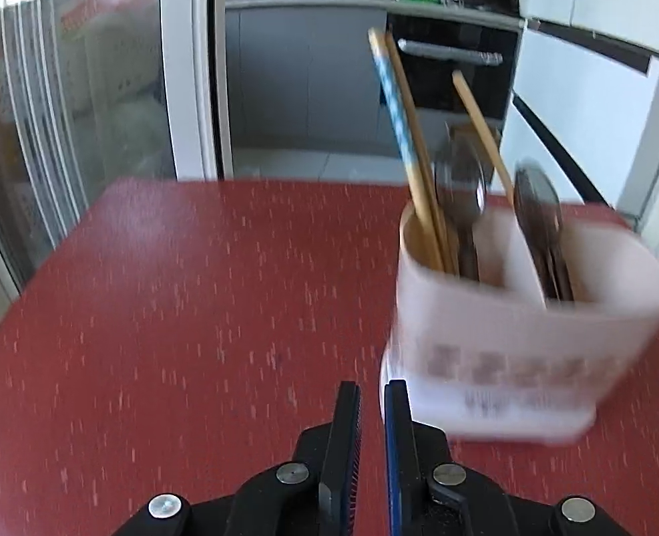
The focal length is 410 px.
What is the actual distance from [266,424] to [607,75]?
774mm

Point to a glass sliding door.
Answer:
[57, 51]

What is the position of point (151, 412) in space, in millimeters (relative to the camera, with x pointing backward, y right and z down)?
(-266, -131, 101)

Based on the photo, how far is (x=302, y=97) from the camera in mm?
1859

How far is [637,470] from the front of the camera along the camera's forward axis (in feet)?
0.687

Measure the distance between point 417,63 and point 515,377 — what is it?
179.0 cm

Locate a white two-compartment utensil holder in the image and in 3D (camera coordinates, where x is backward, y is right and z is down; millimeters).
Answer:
(518, 339), at (-179, 89, 34)

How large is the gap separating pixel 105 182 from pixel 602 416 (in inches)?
31.78

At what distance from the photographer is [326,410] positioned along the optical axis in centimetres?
27.1

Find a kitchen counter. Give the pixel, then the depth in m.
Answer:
(371,1), 1.528 m

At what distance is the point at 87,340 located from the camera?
0.317 metres

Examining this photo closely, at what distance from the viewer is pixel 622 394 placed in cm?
26.5

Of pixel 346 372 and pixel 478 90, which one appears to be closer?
pixel 346 372

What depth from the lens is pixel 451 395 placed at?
0.220 m

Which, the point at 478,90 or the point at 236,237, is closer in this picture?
the point at 236,237

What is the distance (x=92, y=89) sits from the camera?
1.911ft

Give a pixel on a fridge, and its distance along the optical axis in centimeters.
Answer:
[598,31], 58.5 centimeters

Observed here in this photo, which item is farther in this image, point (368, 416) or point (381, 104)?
point (381, 104)

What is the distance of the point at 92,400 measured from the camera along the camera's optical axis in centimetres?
26.9

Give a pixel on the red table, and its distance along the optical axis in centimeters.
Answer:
[157,325], 33.3 centimeters

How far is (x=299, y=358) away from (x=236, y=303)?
0.280 feet

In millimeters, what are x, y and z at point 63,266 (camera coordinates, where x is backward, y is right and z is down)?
(-401, -307, -6)
